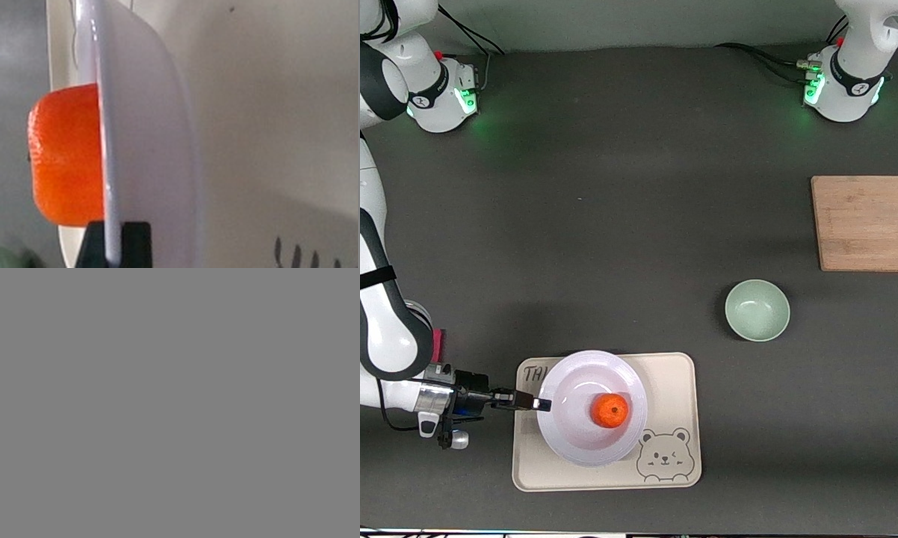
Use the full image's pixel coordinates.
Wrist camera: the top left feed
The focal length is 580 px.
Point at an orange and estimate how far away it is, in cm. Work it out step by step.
Position in the image: (66, 155)
Edges: (61, 90), (71, 227)
Apparent span = sqrt((71 - 61)**2 + (227 - 90)**2) = 137 px
True span ~ 5.1 cm
Depth = focal length * true span / apparent span = 580 * 5.1 / 137 = 21.6 cm
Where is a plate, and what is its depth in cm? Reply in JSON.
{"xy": [129, 103], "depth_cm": 14.8}
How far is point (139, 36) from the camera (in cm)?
16.6
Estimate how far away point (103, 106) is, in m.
0.145
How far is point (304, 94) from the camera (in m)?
0.231
